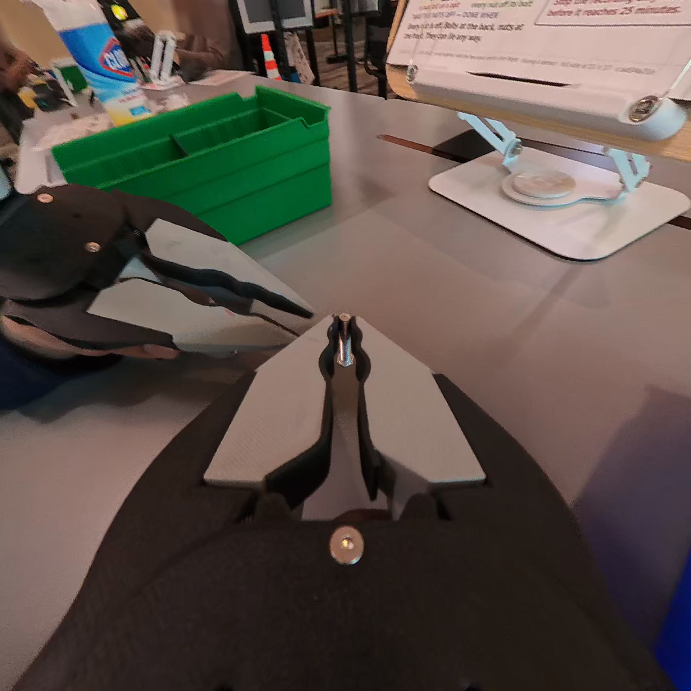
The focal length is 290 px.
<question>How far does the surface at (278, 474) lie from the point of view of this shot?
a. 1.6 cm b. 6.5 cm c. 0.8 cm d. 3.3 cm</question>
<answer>b. 6.5 cm</answer>
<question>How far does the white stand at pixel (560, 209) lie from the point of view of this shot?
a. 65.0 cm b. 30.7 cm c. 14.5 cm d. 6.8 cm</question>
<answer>b. 30.7 cm</answer>
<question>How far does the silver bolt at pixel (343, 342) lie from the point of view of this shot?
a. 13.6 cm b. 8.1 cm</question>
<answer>a. 13.6 cm</answer>
